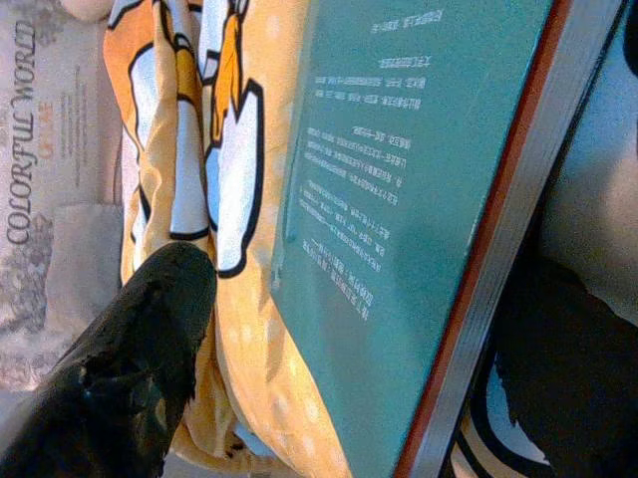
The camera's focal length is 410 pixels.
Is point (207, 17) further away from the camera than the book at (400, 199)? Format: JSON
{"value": true}
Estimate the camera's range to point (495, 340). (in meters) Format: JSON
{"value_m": 0.082}
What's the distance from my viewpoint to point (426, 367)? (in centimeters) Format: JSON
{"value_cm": 8.3}
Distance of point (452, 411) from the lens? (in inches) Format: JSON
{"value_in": 3.4}
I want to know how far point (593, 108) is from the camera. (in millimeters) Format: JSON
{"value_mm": 80}
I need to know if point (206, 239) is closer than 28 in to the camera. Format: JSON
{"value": true}
